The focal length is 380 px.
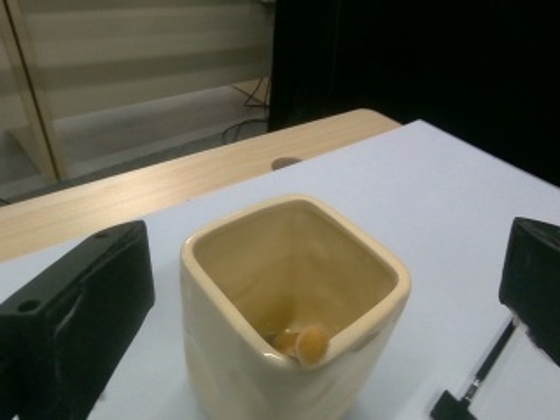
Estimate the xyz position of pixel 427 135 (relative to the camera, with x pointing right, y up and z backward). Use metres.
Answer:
(0.214, 0.108, -0.543)

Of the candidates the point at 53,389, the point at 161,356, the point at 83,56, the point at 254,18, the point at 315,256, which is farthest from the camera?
the point at 254,18

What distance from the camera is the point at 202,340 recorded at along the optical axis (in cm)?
16.4

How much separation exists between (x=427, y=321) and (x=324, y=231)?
142 millimetres

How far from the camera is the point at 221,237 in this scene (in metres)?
0.179

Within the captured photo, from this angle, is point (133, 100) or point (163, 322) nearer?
point (163, 322)

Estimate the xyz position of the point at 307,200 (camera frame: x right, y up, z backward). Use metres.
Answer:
(0.014, 0.005, -0.199)

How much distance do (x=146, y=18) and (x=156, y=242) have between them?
1.258 meters

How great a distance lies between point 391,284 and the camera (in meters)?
0.170

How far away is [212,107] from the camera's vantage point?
6.276 ft

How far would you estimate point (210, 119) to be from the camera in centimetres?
187.6

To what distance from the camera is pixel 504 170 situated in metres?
0.489

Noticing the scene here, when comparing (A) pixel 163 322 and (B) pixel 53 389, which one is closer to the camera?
(B) pixel 53 389

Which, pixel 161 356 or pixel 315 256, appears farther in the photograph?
pixel 161 356

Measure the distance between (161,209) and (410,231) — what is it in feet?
0.804

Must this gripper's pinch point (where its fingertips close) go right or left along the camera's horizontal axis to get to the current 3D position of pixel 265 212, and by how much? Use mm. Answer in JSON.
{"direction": "left", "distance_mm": 21}

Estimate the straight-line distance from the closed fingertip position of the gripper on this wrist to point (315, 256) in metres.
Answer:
0.103

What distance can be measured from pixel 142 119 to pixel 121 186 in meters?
1.466

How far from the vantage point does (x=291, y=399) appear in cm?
13.7

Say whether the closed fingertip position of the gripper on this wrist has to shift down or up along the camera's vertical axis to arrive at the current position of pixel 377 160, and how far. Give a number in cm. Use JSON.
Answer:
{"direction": "up", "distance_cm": 6.8}

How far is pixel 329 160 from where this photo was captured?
0.453 meters

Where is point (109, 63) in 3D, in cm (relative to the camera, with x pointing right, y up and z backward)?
(-58.3, 50.1, -130.1)

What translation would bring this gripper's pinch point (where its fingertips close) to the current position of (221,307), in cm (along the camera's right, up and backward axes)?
(-3.5, -3.0, -2.8)

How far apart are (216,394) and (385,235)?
0.761 feet

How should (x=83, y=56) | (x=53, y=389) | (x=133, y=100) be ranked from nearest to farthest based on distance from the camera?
1. (x=53, y=389)
2. (x=83, y=56)
3. (x=133, y=100)

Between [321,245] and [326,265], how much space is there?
1.2cm

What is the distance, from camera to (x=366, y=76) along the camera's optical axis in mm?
1307
